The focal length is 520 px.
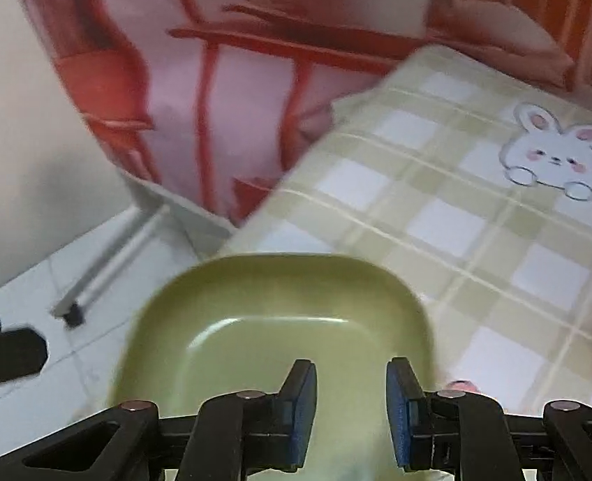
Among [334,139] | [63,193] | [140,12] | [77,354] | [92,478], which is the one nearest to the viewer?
[92,478]

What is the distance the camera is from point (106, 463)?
0.069m

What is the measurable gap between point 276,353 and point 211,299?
4.3 centimetres

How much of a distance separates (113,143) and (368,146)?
0.595m

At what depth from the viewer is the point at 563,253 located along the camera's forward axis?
0.268 metres

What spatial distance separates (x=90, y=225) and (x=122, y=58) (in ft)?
1.752

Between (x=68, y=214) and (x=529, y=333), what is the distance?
101.1cm

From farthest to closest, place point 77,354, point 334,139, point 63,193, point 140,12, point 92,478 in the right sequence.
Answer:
point 63,193 → point 77,354 → point 140,12 → point 334,139 → point 92,478

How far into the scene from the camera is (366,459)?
221mm

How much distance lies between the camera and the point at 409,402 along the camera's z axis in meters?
0.101

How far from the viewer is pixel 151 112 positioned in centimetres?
70.1

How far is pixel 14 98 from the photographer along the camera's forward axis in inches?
33.05

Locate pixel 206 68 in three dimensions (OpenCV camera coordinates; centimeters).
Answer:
(-11.2, -20.6, 60.7)

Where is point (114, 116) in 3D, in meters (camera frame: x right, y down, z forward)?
(-0.282, -0.189, 0.761)

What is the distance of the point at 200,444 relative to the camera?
7.7 centimetres

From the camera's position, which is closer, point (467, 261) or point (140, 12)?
point (467, 261)

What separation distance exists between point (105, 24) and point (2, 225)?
584 mm

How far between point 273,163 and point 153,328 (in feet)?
1.165

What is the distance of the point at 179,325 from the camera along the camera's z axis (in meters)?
0.262

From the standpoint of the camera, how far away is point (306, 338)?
26.3cm

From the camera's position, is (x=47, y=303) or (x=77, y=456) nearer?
(x=77, y=456)

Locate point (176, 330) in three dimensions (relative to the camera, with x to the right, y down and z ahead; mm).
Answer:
(-61, 45, 262)

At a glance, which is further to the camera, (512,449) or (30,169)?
(30,169)
